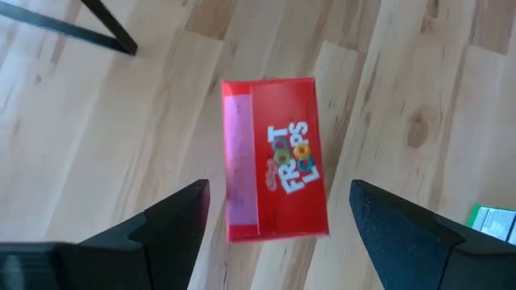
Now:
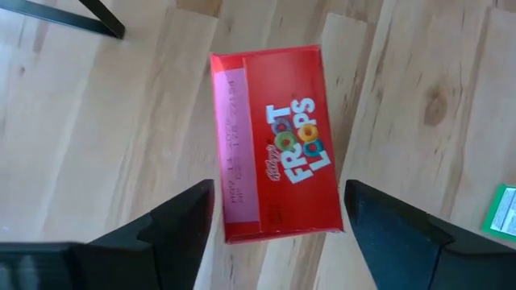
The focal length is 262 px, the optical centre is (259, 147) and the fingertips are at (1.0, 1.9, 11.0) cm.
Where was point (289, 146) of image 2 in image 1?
[286, 161]
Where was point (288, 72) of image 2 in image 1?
[287, 100]
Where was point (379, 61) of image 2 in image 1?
[368, 88]
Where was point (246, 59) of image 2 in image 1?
[252, 86]
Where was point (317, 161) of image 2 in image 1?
[308, 175]
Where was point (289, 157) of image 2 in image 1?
[285, 170]
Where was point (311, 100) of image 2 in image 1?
[305, 123]
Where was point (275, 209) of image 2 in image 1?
[272, 214]
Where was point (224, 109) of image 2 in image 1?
[232, 128]
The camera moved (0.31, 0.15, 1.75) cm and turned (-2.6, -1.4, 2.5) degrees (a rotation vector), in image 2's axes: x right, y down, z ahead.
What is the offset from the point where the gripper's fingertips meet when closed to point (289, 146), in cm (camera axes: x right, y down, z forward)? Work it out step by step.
In image 1: (286, 161)
Lens distortion: small
With the camera's turn undone = (286, 161) rotated by (2.6, 1.4, -2.5) degrees = (293, 148)
Disparity in x = 293 − 289 = 4 px, too small to triangulate
Depth ≈ 9.4 cm
Right of the camera = (x − centre x) × depth ÷ focal length = (289 − 259) × 9.4 ÷ 262 = 1.1 cm
Down from the camera = (y − centre y) × depth ÷ focal length = (146 − 147) × 9.4 ÷ 262 = 0.0 cm
From the fingertips = (right, down, depth) − fingertips = (1.1, 0.0, 9.4) − (1.0, 1.9, 11.0) = (0.1, -1.9, -1.6) cm
If I closed now, would that point be between the fingertips? no
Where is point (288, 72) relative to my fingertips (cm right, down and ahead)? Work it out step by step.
In image 1: (287, 100)
Lens distortion: small
With the camera's turn undone = (287, 100) rotated by (2.6, 1.4, -2.5) degrees = (291, 86)
Disparity in y = 86 − 72 = 14 px
Pixels from centre = 86 − 147 = -61 px
Depth = (focal length × move down − pixels from centre × move ahead) ÷ disparity = (262 × 0.15 − (-61) × 1.75) ÷ 14 = (39.3 − (-106.75)) ÷ 14 = 146.05 ÷ 14 = 10.4 cm
Right of the camera = (x − centre x) × depth ÷ focal length = (288 − 259) × 10.4 ÷ 262 = 1.2 cm
Down from the camera = (y − centre y) × depth ÷ focal length = (72 − 147) × 10.4 ÷ 262 = -3.0 cm
From the fingertips = (right, down, depth) − fingertips = (1.2, -3.0, 10.4) − (1.0, 1.9, 11.0) = (0.2, -4.9, -0.6) cm
If I closed now, would that point be between the fingertips? no
